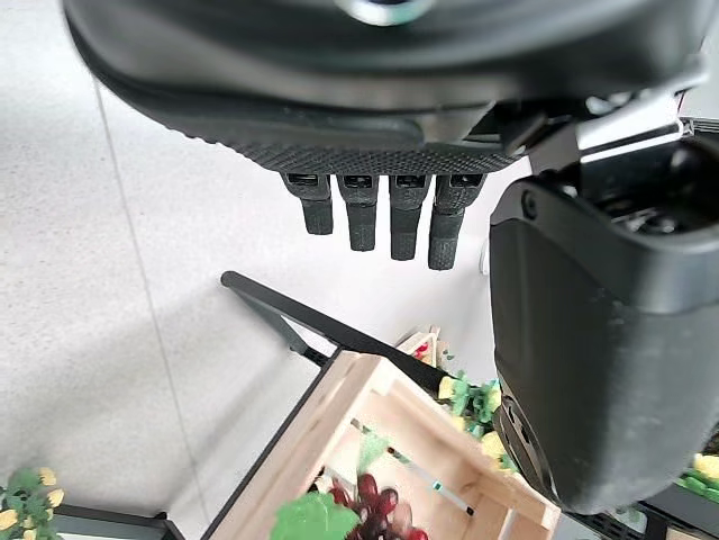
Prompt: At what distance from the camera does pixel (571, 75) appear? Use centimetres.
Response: 4.7

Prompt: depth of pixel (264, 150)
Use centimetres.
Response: 7.1

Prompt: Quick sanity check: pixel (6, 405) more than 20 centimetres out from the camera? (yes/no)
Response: yes

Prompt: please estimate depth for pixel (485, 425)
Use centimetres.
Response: 37.3

